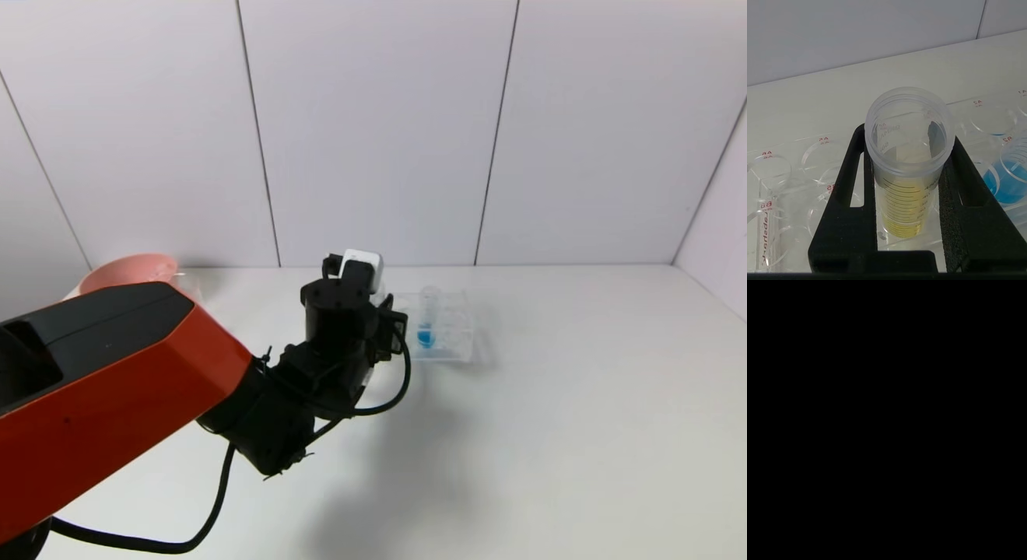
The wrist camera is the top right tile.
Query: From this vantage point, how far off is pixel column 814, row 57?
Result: 31.6 cm
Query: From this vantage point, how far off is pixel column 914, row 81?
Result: 31.3 cm
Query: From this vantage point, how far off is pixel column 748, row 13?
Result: 26.0 cm
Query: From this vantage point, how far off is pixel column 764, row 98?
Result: 31.0 cm
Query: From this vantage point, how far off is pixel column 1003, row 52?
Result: 35.2 cm
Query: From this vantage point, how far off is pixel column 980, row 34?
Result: 35.7 cm
